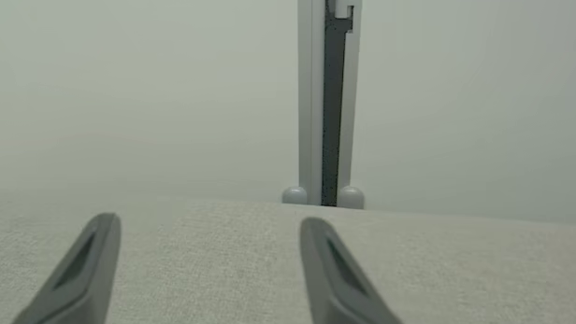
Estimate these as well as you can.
The additional distance from the camera to the surface at (376,207), beyond the surface at (451,234), is 37.0 cm.
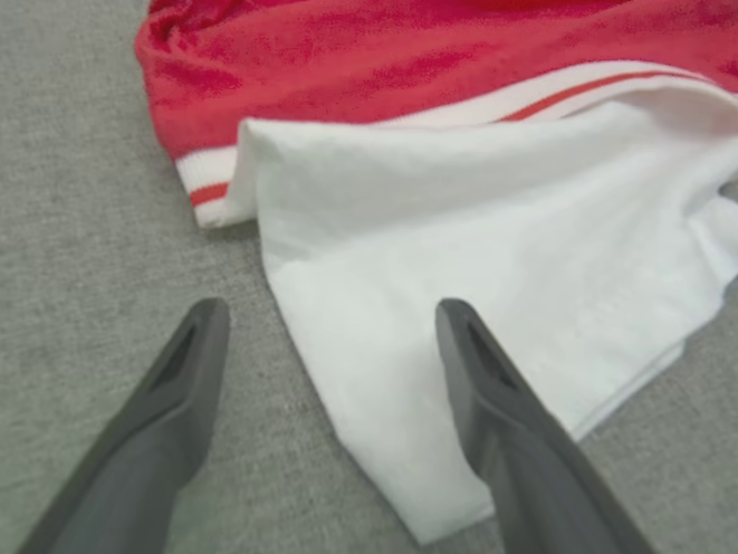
The additional distance from the camera to the surface at (233,349), beyond the surface at (516,455), is 4.4 cm.
